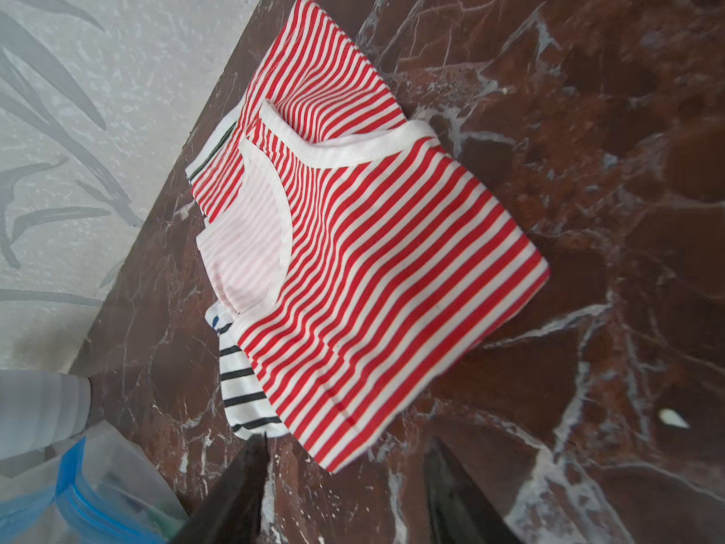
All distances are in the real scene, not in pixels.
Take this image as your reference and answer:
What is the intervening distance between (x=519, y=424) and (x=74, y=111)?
0.581 metres

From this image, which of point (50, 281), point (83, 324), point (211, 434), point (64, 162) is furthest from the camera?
point (83, 324)

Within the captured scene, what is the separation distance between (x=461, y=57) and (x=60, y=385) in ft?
2.308

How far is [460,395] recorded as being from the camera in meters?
0.177

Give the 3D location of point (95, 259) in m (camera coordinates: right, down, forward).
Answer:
(-0.487, -0.020, 0.523)

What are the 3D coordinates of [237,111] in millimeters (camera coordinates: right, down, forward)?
(-132, -156, 311)

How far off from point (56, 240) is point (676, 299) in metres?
0.719

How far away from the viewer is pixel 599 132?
6.41 inches

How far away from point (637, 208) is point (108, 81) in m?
0.557

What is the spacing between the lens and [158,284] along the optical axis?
1.388ft

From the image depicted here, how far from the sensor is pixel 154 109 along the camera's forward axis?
42.6 centimetres

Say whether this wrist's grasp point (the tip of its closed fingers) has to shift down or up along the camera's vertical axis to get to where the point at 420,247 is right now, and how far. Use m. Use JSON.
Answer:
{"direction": "up", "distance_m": 0.064}

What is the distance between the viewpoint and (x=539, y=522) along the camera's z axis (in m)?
0.149

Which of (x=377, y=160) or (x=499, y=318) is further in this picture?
(x=377, y=160)

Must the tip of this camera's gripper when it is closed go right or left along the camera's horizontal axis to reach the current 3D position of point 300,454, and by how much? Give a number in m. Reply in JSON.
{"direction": "left", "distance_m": 0.042}

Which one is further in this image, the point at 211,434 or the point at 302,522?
the point at 211,434

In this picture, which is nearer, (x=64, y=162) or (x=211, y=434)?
(x=211, y=434)

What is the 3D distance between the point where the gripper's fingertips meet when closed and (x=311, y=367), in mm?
97

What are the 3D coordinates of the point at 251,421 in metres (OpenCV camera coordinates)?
(-0.083, 0.104, 0.222)

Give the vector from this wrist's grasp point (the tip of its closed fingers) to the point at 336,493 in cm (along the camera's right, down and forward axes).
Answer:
(-1.2, 9.2, 11.6)

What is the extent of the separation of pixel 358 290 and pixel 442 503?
0.370 feet

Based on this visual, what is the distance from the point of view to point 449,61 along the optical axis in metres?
0.218

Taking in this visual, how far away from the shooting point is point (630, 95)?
0.520 ft

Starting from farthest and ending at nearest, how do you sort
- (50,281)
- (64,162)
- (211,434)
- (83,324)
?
1. (83,324)
2. (50,281)
3. (64,162)
4. (211,434)

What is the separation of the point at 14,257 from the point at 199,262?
36.7 cm

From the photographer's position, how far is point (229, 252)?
0.275 m

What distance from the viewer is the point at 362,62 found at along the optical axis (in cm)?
22.8
